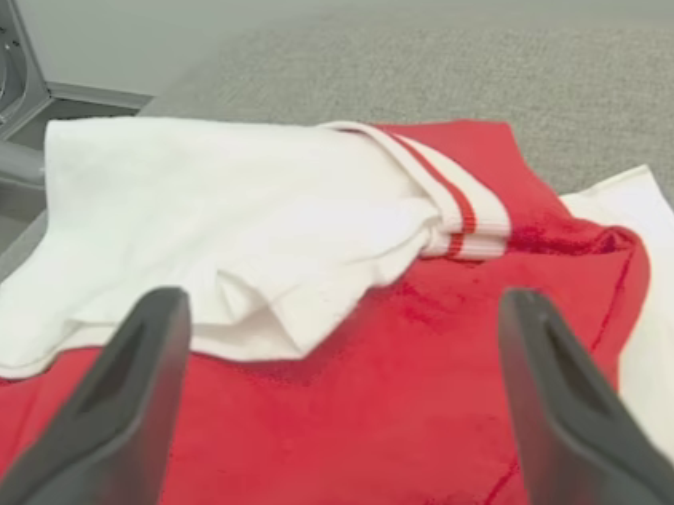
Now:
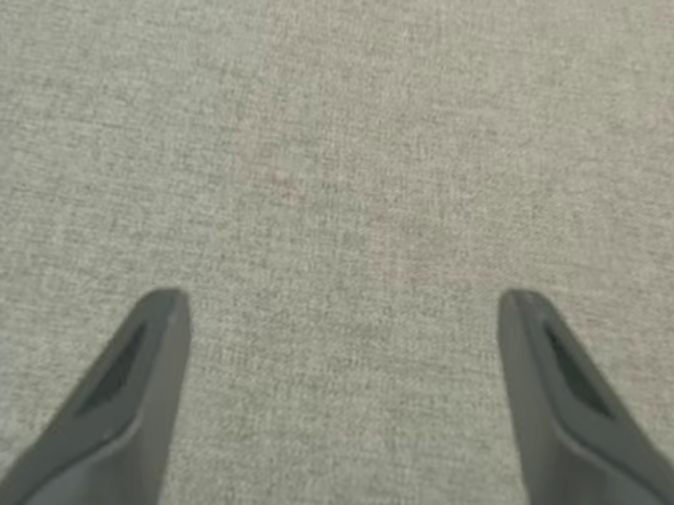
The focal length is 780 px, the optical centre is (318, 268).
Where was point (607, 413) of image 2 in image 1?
on the gripper
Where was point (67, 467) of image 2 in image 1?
on the gripper
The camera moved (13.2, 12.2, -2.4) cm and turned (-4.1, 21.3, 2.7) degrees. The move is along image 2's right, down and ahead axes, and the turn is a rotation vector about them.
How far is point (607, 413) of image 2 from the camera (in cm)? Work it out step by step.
Same point in image 1: it moves with the camera, so can't triangulate
Estimated depth ~ 8.3 cm
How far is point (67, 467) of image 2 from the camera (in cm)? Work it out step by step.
Same point in image 1: it moves with the camera, so can't triangulate
Estimated depth ~ 7.6 cm
